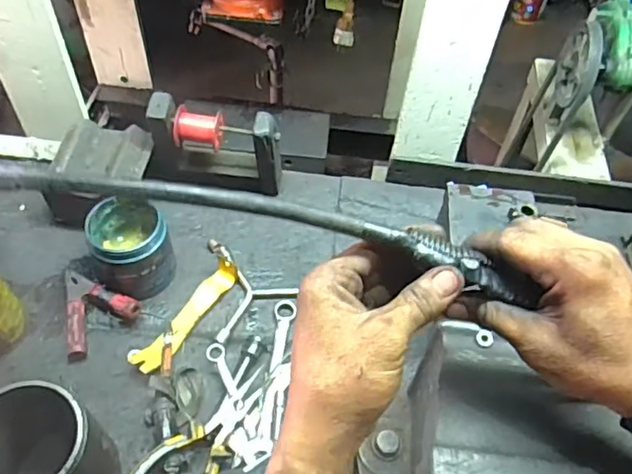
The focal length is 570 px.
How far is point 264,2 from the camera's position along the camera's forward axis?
0.904m

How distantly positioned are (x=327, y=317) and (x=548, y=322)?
0.416 ft

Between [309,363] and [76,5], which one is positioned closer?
[309,363]

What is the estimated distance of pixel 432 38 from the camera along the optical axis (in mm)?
803

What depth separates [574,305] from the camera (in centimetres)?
30.7

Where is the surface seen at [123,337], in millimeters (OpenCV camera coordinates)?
(-235, 122, 691)

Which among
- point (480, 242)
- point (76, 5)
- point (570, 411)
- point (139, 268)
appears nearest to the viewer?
point (480, 242)

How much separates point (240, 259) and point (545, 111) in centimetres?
69.0

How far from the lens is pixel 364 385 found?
0.990ft

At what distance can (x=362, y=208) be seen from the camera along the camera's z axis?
0.837 m

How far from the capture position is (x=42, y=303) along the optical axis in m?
0.705

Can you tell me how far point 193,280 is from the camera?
747 mm

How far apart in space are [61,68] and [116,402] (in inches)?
22.49

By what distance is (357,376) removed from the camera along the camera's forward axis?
30.1cm

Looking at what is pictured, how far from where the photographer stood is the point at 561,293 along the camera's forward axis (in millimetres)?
312

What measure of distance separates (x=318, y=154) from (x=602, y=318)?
865 millimetres

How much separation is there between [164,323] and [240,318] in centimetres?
9.6

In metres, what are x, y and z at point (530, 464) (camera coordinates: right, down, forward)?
(0.134, 0.141, 0.352)

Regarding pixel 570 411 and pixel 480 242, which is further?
pixel 570 411

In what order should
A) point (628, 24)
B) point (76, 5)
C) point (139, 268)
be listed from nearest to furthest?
point (139, 268)
point (628, 24)
point (76, 5)

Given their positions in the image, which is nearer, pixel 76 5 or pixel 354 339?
pixel 354 339

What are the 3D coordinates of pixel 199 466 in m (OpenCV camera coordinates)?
(-0.123, 0.242, 0.599)

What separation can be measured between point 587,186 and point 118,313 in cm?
65.8
